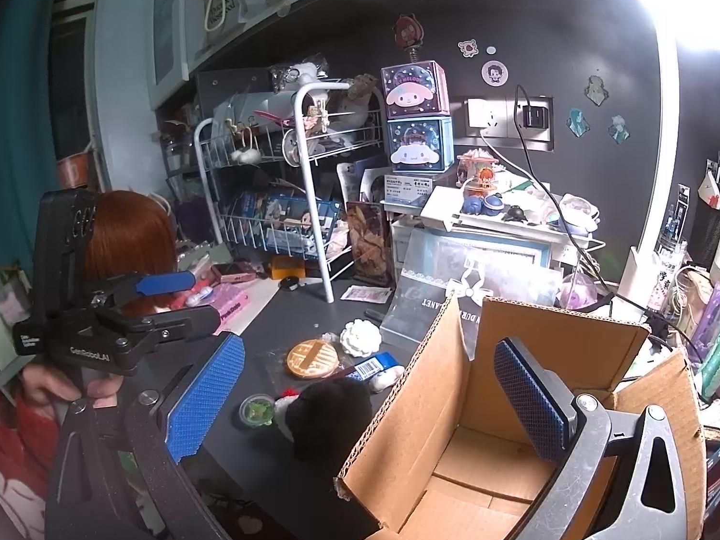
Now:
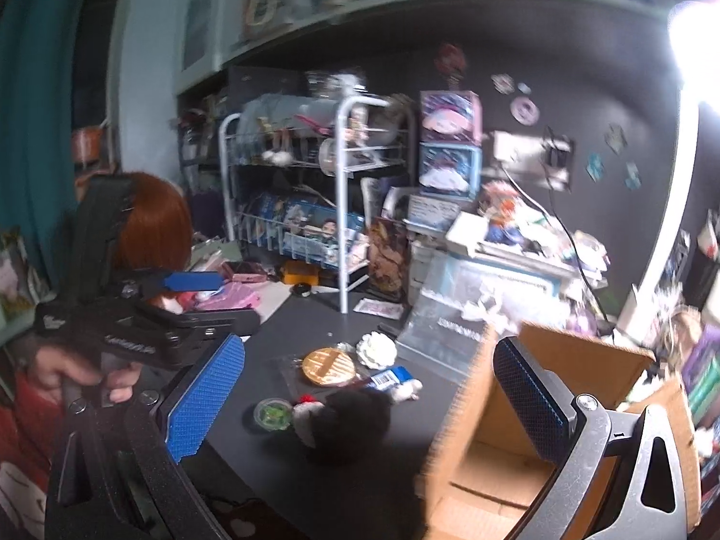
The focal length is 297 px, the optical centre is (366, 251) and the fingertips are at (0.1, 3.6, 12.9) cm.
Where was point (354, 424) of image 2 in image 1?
[328, 416]
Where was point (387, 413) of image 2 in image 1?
[365, 403]
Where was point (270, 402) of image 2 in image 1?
[254, 399]
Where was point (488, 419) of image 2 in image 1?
[472, 404]
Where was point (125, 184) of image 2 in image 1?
[74, 197]
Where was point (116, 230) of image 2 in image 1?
[75, 243]
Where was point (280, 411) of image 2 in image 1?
[264, 407]
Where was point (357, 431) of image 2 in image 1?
[331, 424]
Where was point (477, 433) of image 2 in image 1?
[459, 420]
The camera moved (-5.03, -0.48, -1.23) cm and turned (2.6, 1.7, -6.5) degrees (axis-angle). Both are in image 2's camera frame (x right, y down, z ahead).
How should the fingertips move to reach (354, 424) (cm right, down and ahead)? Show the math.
Same point in image 1: (328, 416)
Lens distortion: too large to triangulate
Depth: about 24.2 cm
Right of the camera: about -1.0 cm
Down from the camera: about 16.0 cm
From the fingertips = (right, down, depth) - fingertips = (-1.0, 16.0, 24.2) - (0.1, 3.6, 12.9) = (-1.1, 12.4, 11.3) cm
Would closing now pinch that exact spot? no
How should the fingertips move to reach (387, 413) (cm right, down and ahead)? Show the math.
Same point in image 1: (365, 403)
Lens distortion: too large to triangulate
Depth: about 28.2 cm
Right of the camera: about 2.3 cm
Down from the camera: about 17.3 cm
From the fingertips = (right, down, depth) - fingertips = (2.3, 17.3, 28.2) - (0.1, 3.6, 12.9) = (2.2, 13.7, 15.3) cm
Would closing now pinch that exact spot? no
